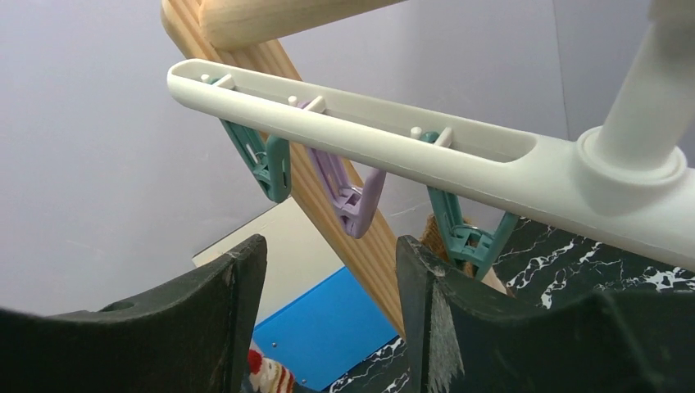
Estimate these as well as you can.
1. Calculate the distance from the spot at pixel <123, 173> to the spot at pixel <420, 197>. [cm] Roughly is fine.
49 centimetres
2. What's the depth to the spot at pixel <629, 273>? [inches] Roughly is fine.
21 inches
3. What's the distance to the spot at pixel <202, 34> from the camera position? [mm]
179 millimetres
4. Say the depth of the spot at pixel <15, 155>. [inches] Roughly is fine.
18 inches
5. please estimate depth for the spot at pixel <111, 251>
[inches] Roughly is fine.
21 inches
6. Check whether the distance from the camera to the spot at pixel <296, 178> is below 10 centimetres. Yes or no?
no
